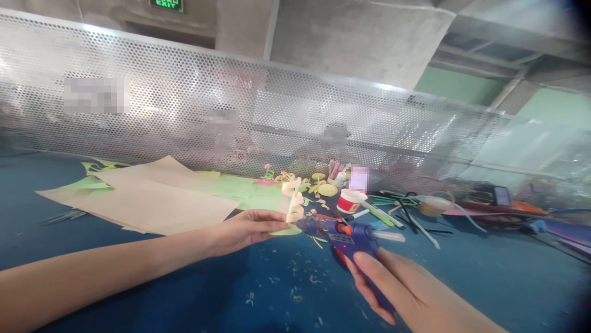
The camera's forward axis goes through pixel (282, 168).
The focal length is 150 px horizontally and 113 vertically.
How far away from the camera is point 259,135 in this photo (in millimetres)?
1287

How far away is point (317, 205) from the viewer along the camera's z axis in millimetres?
447

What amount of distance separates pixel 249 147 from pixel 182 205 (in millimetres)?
1011

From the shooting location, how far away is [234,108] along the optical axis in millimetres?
1225

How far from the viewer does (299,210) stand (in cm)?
24.7

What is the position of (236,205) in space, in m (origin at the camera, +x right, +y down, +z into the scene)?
(-0.115, 0.122, 0.365)

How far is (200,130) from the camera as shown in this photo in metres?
1.307

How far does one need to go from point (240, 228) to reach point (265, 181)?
0.344m

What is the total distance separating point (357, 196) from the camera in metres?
0.407

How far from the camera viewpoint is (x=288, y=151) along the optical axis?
1318mm

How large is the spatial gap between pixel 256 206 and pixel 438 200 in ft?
2.025

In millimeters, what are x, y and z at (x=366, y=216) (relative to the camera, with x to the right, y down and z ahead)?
(254, 192, 438)

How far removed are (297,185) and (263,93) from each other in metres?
1.302

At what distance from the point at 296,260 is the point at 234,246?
4.62 inches

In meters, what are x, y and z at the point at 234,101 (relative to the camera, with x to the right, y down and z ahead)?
(-0.389, -0.724, 1.194)

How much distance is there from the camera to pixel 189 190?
0.397 meters

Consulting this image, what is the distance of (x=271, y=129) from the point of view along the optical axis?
1.276m
